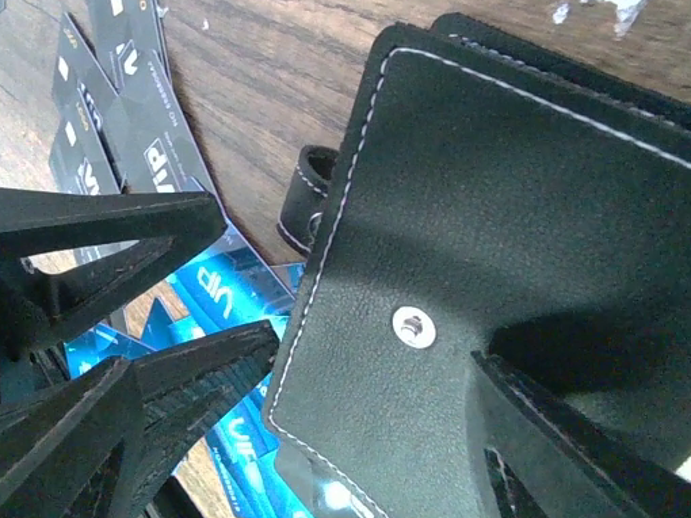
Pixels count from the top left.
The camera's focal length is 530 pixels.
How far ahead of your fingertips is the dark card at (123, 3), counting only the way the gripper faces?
About 14.9 centimeters, forward only.
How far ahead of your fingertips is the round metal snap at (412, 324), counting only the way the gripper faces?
About 0.8 centimeters, forward only.
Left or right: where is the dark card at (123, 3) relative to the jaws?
I'm going with left.
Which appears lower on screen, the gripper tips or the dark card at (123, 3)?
The gripper tips are lower in the frame.
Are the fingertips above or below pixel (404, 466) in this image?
In the image, the fingertips are above pixel (404, 466).
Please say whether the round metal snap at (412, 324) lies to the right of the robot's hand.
yes
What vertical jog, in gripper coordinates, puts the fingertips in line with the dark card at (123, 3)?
You'd move 5.2 centimeters up.
